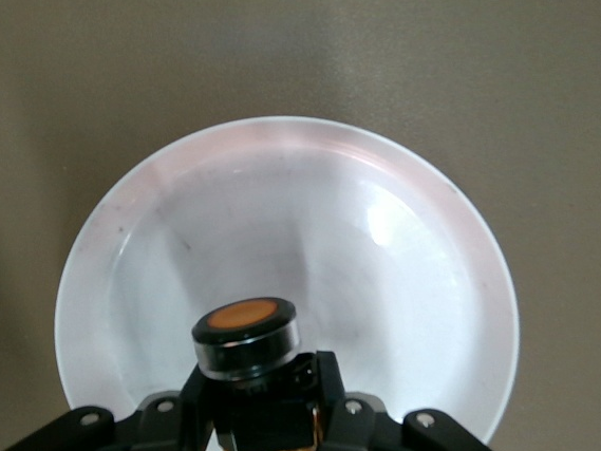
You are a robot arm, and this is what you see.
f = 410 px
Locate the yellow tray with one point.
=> No yellow tray in this image
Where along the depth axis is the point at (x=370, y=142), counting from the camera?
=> ~15.2 cm
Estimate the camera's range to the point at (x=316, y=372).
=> ~14.1 cm
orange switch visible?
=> Yep
